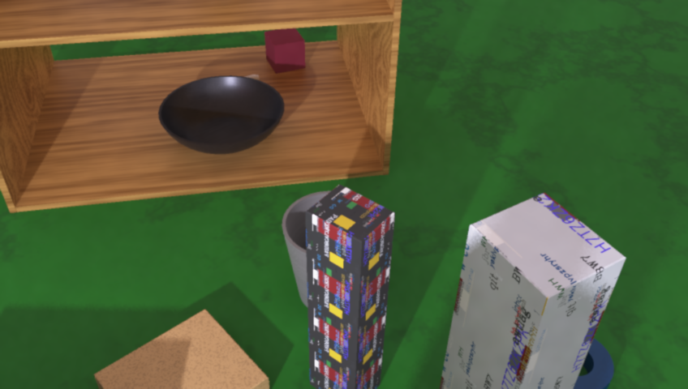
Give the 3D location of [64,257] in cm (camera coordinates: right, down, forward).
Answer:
(-27.6, 6.2, 68.5)

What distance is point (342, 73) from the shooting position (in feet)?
3.099

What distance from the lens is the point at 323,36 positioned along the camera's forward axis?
1038mm

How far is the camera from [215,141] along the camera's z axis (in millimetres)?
816

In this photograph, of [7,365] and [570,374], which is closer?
[570,374]

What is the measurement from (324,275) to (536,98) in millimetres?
547

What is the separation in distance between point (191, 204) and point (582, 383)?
42.7cm

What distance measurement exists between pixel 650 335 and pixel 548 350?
0.237 m

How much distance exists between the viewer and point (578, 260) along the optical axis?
1.361 ft

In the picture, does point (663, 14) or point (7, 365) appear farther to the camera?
point (663, 14)

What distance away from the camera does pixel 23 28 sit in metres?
0.628

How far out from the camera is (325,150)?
81.3 cm

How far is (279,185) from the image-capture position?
0.773 m

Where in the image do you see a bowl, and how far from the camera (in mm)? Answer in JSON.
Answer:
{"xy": [221, 113], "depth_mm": 858}

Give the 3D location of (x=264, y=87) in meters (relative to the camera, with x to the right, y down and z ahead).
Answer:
(-0.097, -0.131, 0.849)

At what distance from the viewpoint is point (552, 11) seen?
1112 mm

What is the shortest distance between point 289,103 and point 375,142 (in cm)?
14.0
